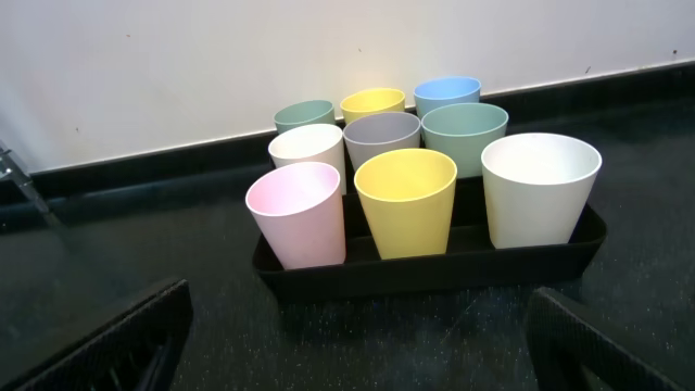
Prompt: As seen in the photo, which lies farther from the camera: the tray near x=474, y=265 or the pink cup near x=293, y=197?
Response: pink cup

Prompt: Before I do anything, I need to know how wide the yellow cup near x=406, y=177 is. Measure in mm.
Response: 66

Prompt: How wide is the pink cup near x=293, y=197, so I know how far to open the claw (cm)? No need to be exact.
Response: 7

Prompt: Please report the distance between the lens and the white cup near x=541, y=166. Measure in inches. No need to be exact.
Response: 11

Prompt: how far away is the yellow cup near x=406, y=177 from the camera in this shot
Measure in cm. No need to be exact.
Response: 31

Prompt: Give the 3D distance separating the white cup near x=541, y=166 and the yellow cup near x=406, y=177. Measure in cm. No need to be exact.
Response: 11

